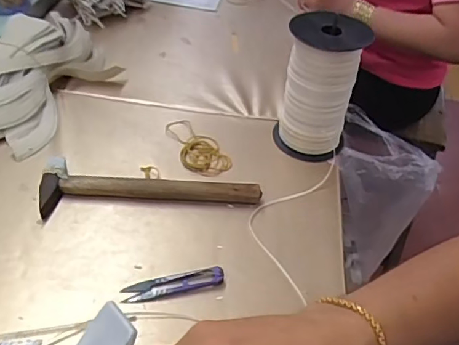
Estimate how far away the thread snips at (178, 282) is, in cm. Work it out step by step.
Edges: (122, 292), (223, 270)
Real size ≈ 10.3 cm
Size in the image = √((223 − 122)² + (292 − 270)²) = 103 px
Focal length ≈ 480 px
Distance from the camera = focal length × real size / size in the image = 480 × 10.3 / 103 = 48.0 cm
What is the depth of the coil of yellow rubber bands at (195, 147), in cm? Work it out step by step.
Edges: (172, 121), (217, 175)
Real size ≈ 9.3 cm
Size in the image = √((217 − 172)² + (175 − 121)²) = 70 px
Distance from the camera = focal length × real size / size in the image = 480 × 9.3 / 70 = 63.8 cm
